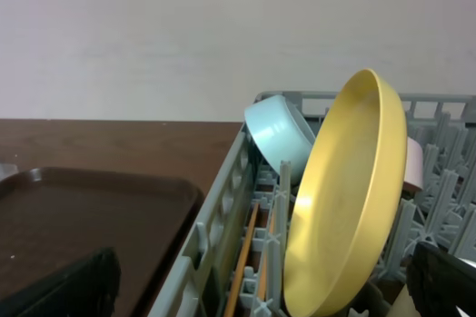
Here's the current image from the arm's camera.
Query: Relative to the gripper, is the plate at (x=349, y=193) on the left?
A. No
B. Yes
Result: A
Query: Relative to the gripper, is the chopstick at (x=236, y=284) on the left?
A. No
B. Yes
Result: B
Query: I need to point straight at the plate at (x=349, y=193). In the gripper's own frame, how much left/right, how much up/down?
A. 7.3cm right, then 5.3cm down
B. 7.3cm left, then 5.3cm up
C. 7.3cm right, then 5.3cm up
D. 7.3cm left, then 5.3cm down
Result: A
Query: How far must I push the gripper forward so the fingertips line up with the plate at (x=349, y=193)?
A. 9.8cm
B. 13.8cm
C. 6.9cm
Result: B
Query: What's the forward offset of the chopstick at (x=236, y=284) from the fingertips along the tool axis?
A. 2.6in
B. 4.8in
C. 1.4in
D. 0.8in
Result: B
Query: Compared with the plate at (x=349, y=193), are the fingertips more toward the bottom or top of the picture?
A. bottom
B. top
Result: A
